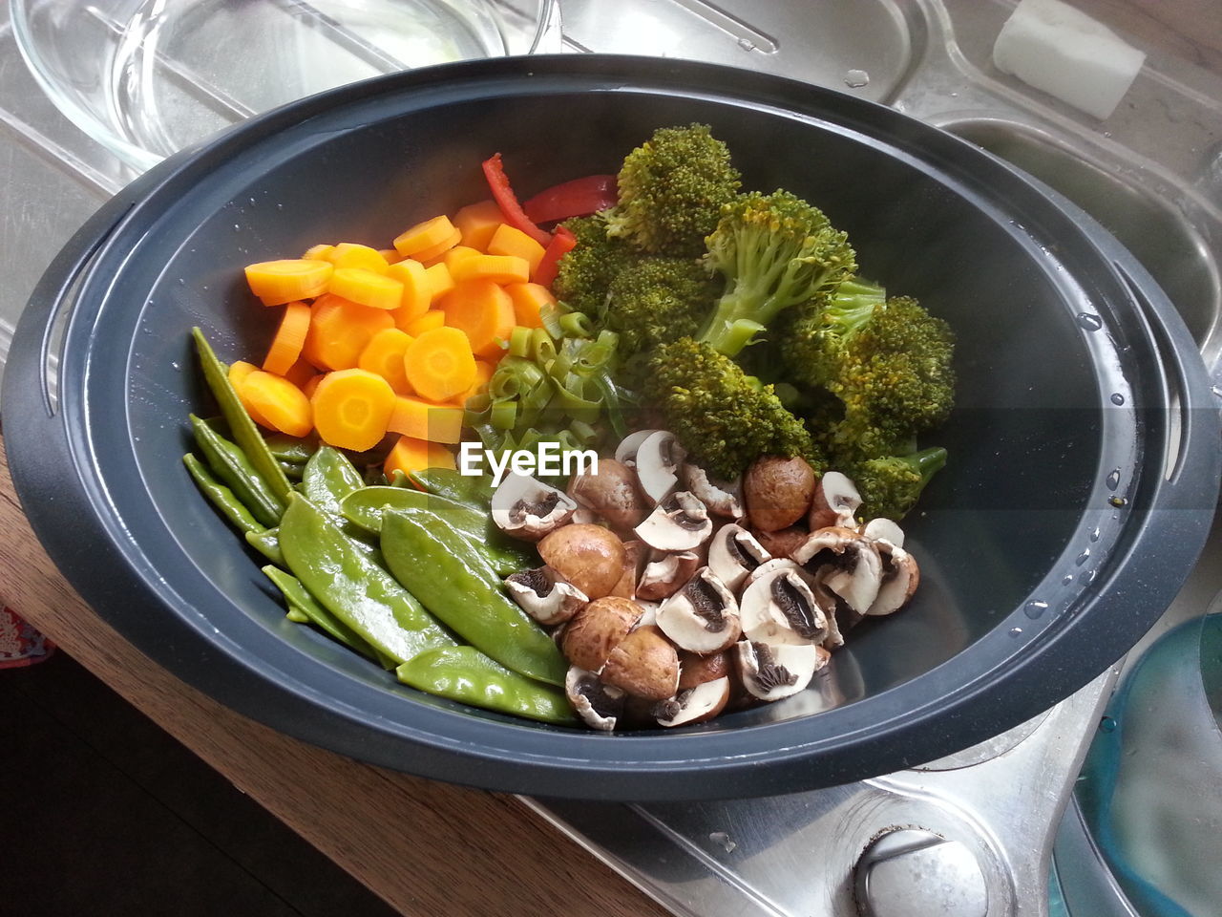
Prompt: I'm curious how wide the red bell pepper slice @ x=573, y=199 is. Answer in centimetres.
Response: 1.4

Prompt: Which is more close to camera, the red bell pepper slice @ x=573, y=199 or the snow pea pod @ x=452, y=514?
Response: snow pea pod

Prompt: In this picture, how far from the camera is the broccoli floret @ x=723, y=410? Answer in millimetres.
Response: 368

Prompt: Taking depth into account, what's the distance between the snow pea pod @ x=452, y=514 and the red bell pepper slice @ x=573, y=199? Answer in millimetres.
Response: 142

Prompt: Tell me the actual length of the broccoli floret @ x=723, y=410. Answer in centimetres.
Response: 7.0

